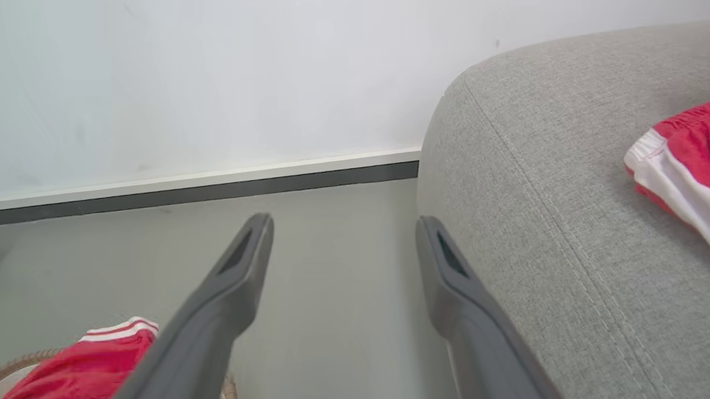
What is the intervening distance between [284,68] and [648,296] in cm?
57.1

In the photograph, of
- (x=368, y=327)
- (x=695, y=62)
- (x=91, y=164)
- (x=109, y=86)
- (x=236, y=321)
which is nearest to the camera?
(x=236, y=321)

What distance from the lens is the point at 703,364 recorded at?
13.0cm

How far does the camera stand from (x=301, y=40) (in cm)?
57.2

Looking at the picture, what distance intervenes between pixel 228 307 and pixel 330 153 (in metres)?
0.643

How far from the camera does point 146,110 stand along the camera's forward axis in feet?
2.096

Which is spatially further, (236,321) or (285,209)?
(285,209)

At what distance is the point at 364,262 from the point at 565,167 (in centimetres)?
42.1

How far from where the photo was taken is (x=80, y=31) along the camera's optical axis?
54.9cm

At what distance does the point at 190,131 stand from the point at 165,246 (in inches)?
8.83

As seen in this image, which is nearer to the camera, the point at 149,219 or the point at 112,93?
the point at 112,93

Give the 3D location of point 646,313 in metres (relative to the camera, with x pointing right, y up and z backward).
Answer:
(0.124, -0.048, -0.151)

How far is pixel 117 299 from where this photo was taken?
0.602 m

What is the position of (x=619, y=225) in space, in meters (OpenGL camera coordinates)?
(0.132, -0.013, -0.180)

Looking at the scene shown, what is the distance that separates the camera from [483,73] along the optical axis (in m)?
0.344

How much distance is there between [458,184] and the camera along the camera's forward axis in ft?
0.973

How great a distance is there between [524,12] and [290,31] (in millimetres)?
359

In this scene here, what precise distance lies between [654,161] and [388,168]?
0.568 m

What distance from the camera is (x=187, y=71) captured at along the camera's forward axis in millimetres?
597

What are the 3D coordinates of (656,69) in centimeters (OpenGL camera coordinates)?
(21.2, 9.2, -25.1)

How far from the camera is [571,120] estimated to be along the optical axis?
24.1 centimetres

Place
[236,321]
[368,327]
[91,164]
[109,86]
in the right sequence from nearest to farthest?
[236,321] < [368,327] < [109,86] < [91,164]
